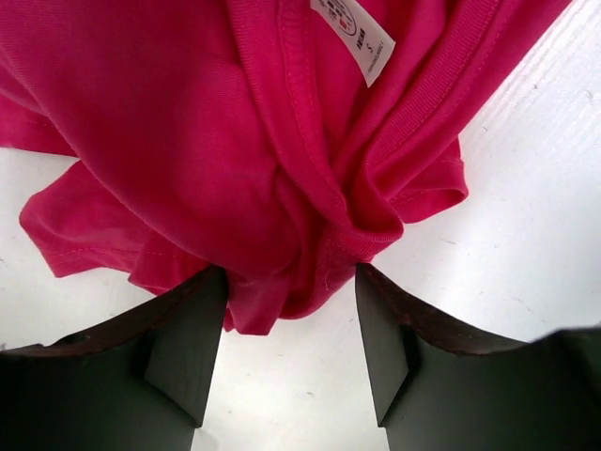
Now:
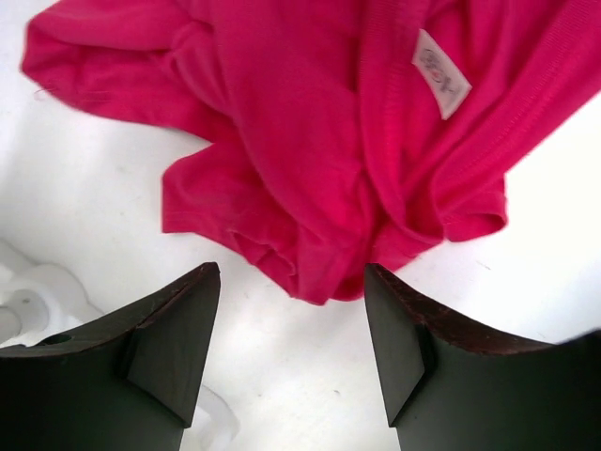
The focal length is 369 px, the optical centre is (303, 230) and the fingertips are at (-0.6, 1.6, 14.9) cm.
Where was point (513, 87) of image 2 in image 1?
[452, 22]
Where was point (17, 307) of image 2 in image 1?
out of view
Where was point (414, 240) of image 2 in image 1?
[365, 242]
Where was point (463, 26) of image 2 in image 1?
out of view
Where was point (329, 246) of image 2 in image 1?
[256, 275]
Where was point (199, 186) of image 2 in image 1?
[74, 224]
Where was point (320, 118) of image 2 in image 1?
[199, 113]
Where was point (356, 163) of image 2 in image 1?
[267, 160]
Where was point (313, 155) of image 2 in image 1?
[201, 167]
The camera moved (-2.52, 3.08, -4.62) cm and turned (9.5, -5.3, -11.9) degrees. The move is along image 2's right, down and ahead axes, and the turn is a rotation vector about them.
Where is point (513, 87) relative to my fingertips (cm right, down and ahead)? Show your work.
Same point in image 1: (452, 22)
Lens distortion: small
Corrected for the turn = (452, 22) rotated by (-9.5, 5.3, 11.9) degrees = (514, 125)
Parallax in y = 125 − 87 = 38 px
Pixels from centre = 125 − 230 = -105 px
Depth = (focal length × move down − pixels from centre × move ahead) / parallax = (369 × 3.08 − (-105) × (-4.62)) / 38 = (1136.52 − 485.1) / 38 = 651.42 / 38 = 17.1 cm
Right of the camera ≈ 9.8 cm
Down from the camera ≈ -6.8 cm
Offset = (right, down, depth) − fingertips = (9.8, -6.8, 17.1) − (-0.6, 1.6, 14.9) = (10.4, -8.4, 2.2) cm
Is that point where the fingertips would close? no
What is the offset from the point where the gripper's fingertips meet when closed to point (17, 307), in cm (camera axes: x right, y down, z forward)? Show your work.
Same point in image 1: out of view, so can't triangulate
Estimated depth ≈ 26.1 cm
Right of the camera ≈ -20.5 cm
Down from the camera ≈ 5.5 cm
Offset = (right, down, depth) − fingertips = (-20.5, 5.5, 26.1) − (-0.6, 1.6, 14.9) = (-19.9, 3.9, 11.2) cm
Is that point where the fingertips would close? no
